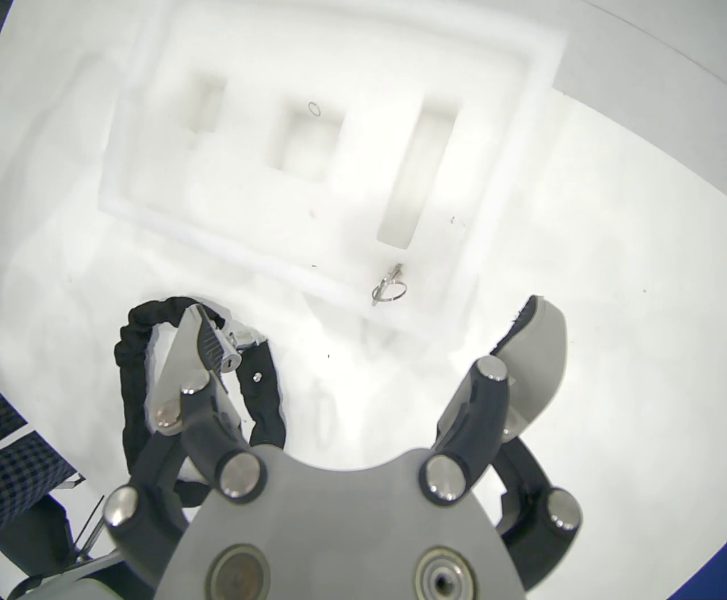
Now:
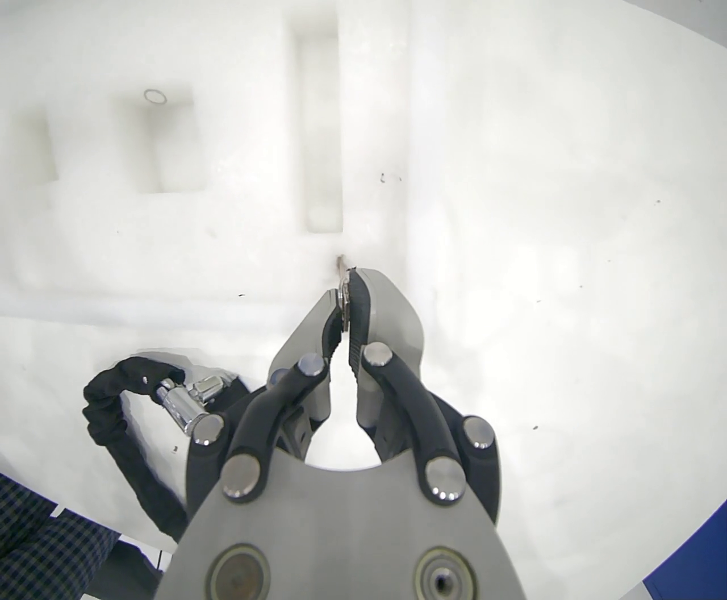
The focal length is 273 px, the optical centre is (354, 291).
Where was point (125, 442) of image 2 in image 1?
[140, 371]
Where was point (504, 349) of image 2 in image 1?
hidden
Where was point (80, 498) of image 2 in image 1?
[55, 421]
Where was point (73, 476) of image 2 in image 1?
[61, 397]
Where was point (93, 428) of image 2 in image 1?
[122, 347]
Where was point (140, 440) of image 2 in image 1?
[149, 377]
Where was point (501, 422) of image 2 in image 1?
hidden
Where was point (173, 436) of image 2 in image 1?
hidden
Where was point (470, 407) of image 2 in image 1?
hidden
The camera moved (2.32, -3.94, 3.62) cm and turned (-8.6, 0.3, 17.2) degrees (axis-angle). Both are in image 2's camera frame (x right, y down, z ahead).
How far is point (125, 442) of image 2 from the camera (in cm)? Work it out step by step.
Match in image 1: (140, 371)
Lens distortion: too large to triangulate
Depth by eye ≈ 24.3 cm
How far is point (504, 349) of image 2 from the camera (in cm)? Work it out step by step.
Match in image 1: hidden, so can't triangulate
Depth by eye ≈ 19.1 cm
